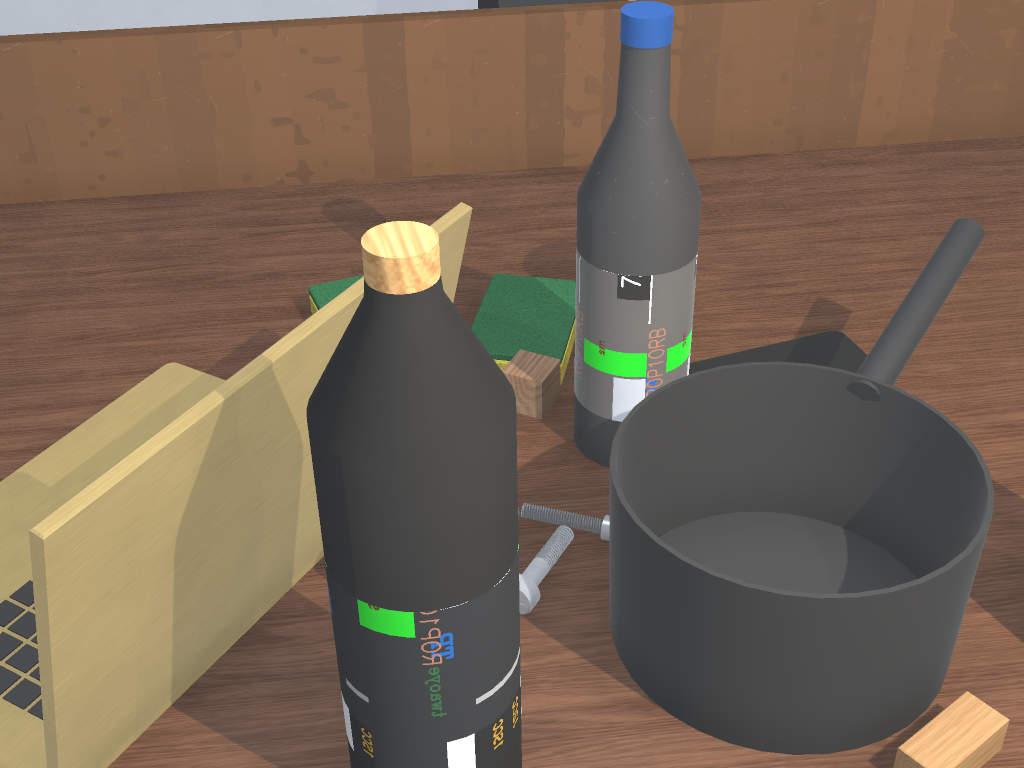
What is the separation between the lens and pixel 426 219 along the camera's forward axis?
3.911 ft

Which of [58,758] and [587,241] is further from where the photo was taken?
[587,241]

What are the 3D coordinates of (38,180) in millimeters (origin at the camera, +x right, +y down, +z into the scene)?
(-432, -186, 1220)

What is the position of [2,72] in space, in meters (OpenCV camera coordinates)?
(-0.442, -0.270, 1.160)

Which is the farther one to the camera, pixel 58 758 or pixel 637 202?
pixel 637 202

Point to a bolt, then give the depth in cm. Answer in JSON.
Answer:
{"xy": [568, 519], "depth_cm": 83.7}

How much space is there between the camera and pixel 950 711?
2.260 feet

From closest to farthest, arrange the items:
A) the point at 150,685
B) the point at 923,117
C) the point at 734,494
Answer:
1. the point at 150,685
2. the point at 734,494
3. the point at 923,117

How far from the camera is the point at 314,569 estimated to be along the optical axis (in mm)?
819

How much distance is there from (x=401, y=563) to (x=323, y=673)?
0.729 feet

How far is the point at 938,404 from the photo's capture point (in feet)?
3.118

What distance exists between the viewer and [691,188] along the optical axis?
800 millimetres

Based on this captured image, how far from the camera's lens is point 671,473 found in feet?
2.664

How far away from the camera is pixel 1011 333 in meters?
1.025

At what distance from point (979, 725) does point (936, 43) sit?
76.9 centimetres

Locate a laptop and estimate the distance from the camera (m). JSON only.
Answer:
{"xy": [161, 539], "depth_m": 0.627}

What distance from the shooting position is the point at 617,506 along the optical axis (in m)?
0.699

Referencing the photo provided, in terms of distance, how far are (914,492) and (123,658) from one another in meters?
0.450

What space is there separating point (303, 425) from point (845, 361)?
451mm
